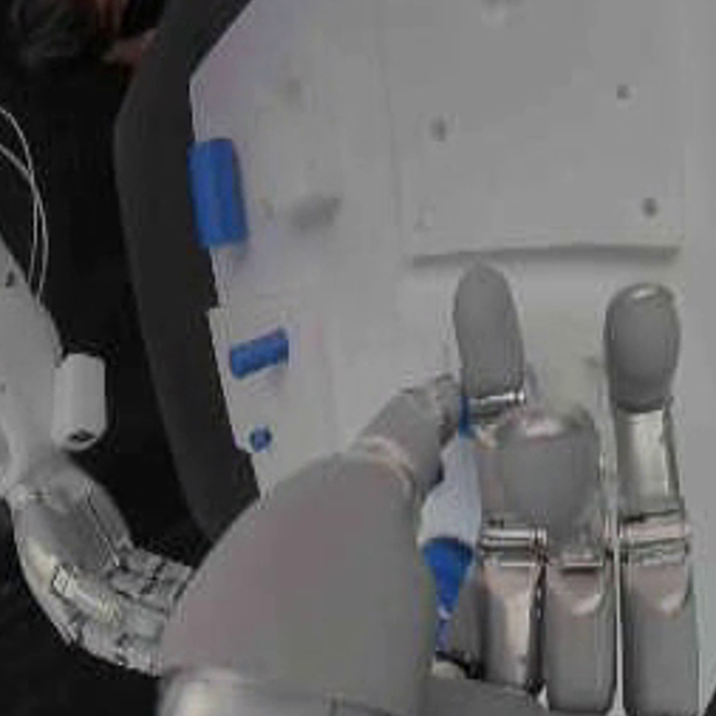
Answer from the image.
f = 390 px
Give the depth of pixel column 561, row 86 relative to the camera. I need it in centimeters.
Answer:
~11.0 cm
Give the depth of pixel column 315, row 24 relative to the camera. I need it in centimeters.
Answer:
~19.3 cm
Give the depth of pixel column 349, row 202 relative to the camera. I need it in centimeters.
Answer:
~19.9 cm
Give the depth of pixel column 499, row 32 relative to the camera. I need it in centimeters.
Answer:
~12.2 cm
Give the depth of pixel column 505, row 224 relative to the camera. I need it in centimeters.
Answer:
~13.5 cm
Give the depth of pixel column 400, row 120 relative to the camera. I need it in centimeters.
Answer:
~16.2 cm
